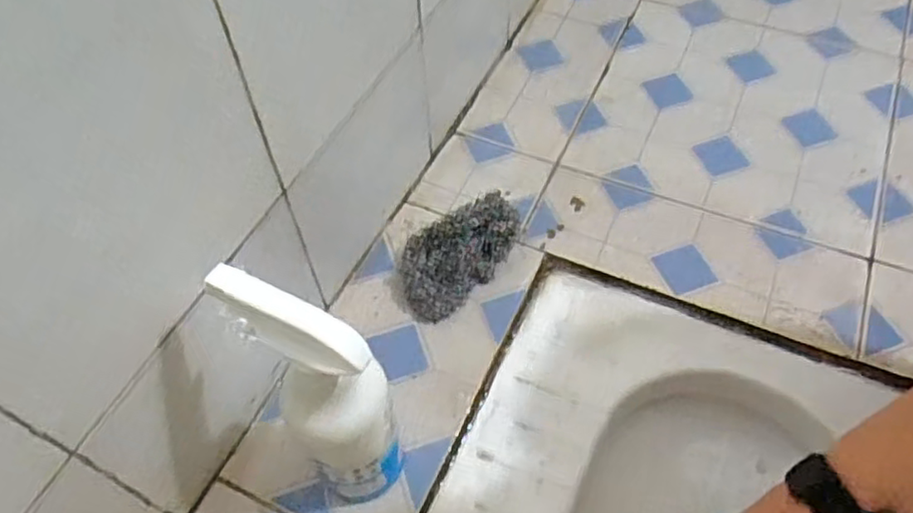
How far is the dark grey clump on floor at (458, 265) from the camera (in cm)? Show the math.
Opposite edges: (403, 303), (514, 205)
Real size ≈ 13.1 cm
Apparent size = sqrt((514 - 403)^2 + (303 - 205)^2) = 148 px
Focal length ≈ 660 px
Depth = focal length * real size / apparent size = 660 * 13.1 / 148 = 58.4 cm
